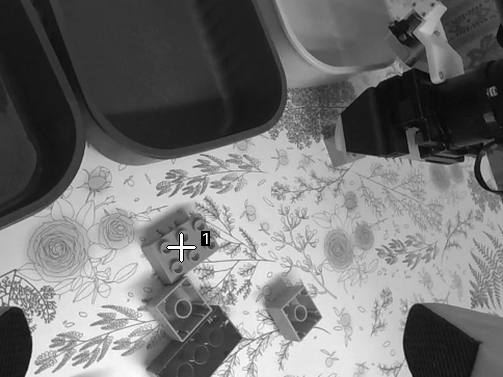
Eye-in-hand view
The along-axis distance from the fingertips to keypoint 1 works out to 0.172 m.
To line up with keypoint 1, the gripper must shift left.
